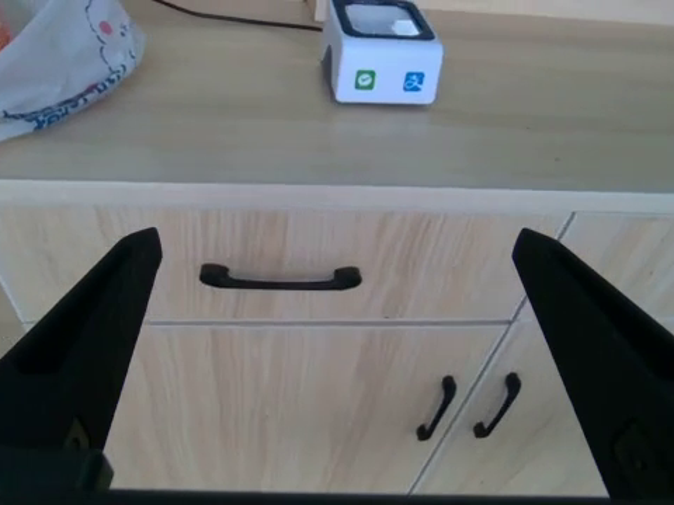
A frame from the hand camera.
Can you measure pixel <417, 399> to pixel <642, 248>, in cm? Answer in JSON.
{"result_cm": 26.7}
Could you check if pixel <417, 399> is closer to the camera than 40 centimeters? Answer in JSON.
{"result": false}
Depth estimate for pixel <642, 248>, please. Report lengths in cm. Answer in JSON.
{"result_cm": 40.1}
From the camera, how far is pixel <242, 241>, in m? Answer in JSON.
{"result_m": 0.347}
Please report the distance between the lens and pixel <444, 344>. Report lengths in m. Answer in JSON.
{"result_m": 0.460}
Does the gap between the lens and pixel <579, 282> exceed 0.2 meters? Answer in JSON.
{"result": false}
